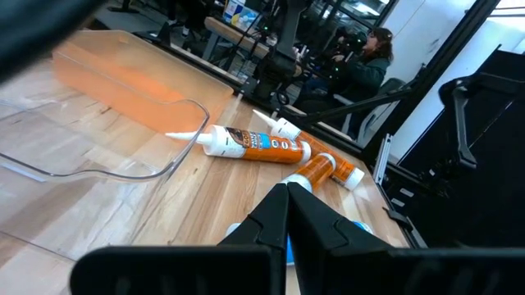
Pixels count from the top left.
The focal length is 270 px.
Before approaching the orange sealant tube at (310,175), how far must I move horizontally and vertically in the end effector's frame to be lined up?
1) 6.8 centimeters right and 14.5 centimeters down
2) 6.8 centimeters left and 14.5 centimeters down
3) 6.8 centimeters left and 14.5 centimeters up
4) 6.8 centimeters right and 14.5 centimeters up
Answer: 1)
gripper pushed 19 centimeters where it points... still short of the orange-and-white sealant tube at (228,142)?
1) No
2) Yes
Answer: 2)
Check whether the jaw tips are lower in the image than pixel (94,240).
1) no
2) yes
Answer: 1)
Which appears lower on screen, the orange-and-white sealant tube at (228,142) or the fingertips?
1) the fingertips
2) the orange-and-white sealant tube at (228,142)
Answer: 1)
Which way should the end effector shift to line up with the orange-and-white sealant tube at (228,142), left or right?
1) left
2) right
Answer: 1)
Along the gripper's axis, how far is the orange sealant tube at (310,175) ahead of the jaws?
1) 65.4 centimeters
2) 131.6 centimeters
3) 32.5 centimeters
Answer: 3)
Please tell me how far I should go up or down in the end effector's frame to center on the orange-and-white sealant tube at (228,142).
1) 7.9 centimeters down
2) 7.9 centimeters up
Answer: 1)
